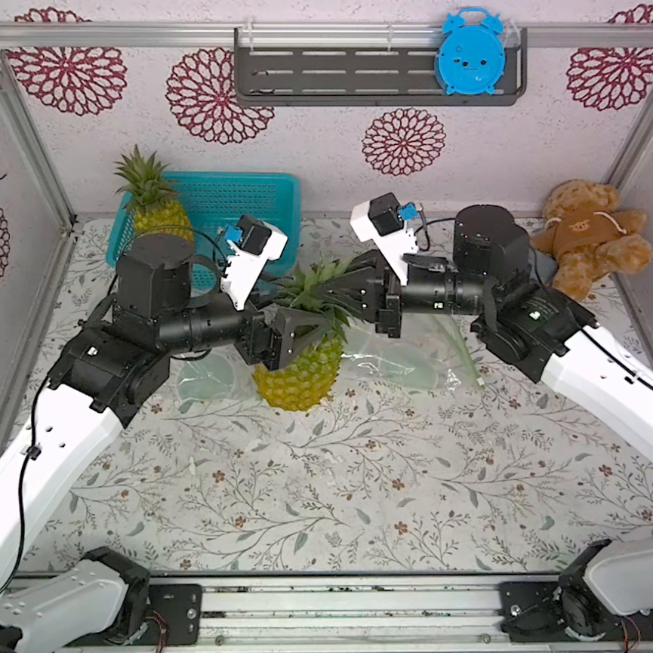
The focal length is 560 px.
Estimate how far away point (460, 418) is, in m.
0.940
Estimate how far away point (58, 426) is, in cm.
45.8
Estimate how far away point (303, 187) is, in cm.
121.7
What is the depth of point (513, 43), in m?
0.941
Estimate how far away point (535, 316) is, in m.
0.531
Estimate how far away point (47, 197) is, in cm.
119.4
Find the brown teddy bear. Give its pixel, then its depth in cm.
(595, 239), 107.5 cm
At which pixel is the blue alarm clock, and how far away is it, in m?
(472, 55), 0.902 m
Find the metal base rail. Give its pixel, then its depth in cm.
(464, 615), 76.9 cm
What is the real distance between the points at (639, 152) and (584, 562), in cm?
80.5
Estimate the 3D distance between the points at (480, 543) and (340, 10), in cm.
86.2
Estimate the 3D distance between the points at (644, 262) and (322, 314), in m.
0.665
